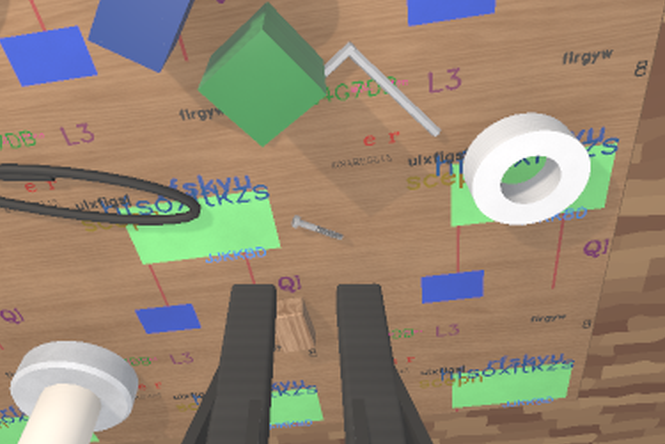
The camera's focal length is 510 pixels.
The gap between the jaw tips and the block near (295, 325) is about 25.5 cm.
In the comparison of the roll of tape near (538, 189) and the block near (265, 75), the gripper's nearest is the block.
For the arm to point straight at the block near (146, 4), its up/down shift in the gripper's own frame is 2.3 cm up.
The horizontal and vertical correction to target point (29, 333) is 20.1 cm left and 22.5 cm down.
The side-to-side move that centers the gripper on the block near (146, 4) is 6.5 cm left.
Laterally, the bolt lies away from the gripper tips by 0.6 cm right.
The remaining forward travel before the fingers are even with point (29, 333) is 17.5 cm.
